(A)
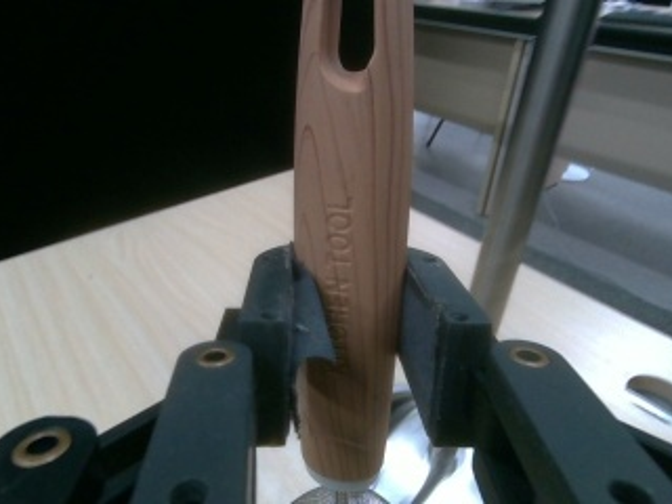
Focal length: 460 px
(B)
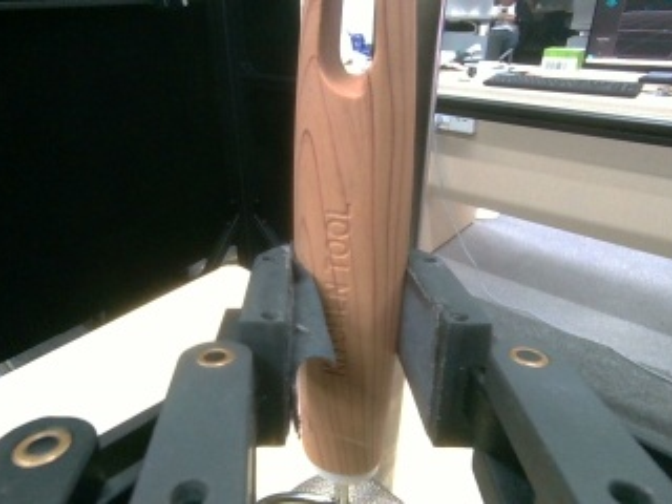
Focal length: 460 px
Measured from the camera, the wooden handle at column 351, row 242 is 0.095 m away.
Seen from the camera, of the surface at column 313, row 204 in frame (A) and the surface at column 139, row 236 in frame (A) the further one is the surface at column 139, row 236 in frame (A).
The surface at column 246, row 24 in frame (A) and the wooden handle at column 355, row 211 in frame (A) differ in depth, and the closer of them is the wooden handle at column 355, row 211 in frame (A).
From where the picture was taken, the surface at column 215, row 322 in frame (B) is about 0.585 m away.
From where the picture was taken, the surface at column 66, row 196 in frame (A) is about 1.072 m away.
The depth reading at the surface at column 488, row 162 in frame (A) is 1.657 m.
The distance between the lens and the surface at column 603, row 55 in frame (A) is 1.306 m.
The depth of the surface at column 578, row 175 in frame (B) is 1.346 m.
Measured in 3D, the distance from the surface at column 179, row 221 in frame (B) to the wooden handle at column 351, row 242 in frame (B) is 1.385 m.
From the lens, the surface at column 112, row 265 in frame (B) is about 1.256 m away.
